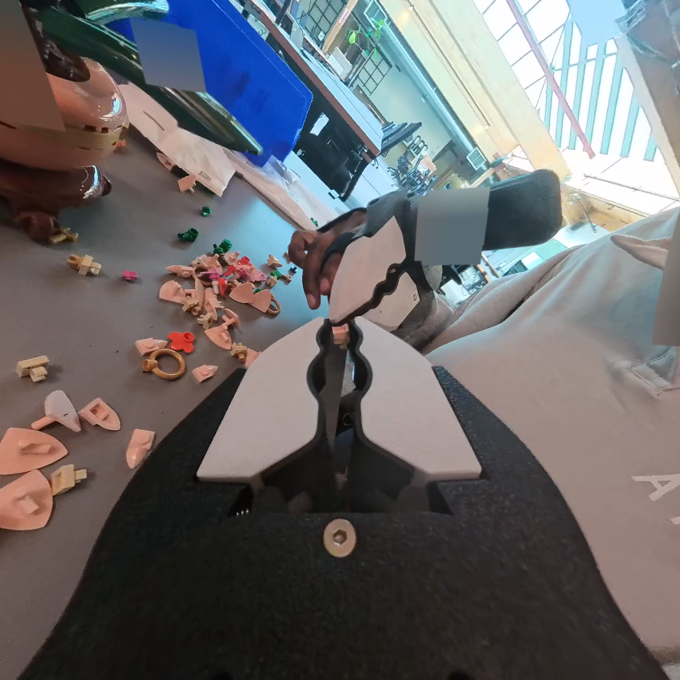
Q: What's the depth to the grey desk @ column 92, row 309, in centimeters? Just the number.
A: 15
Q: Point column 608, row 113 is how far from the camera, in centimeters? Just the number.
A: 440
Q: Tell me the distance from the camera to the small tan plastic brick @ column 340, row 334. Answer in centimeters. Just the number.
A: 14
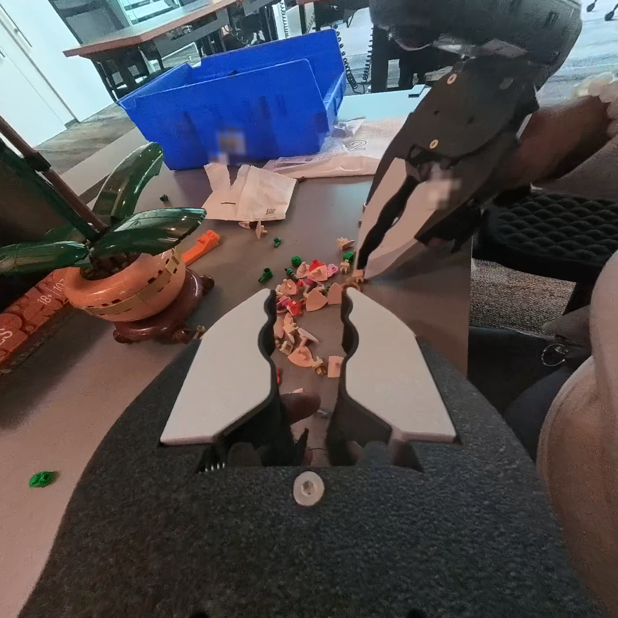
Q: What's the depth to point column 91, row 412, in centimeters? Just the number.
A: 20
Q: Point column 399, row 369 is how far from the camera, in centimeters? Just the number.
A: 8
Q: Tell me the distance from the camera to the creased white paper bag @ column 250, row 197. Answer in centimeters. Just the number.
A: 31
